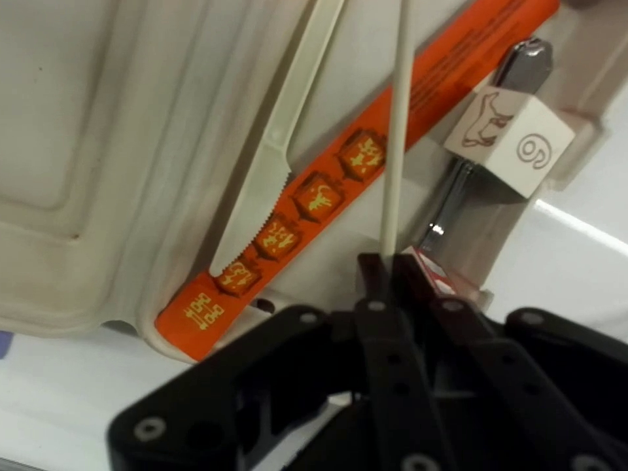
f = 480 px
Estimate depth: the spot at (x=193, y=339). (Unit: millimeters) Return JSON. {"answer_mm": 220}
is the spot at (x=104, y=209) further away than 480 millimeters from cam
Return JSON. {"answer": false}
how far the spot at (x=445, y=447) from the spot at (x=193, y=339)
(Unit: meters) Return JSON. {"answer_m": 0.167}
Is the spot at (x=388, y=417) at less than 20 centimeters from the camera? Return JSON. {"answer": true}
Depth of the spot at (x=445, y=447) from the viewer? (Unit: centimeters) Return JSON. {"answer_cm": 7.3}
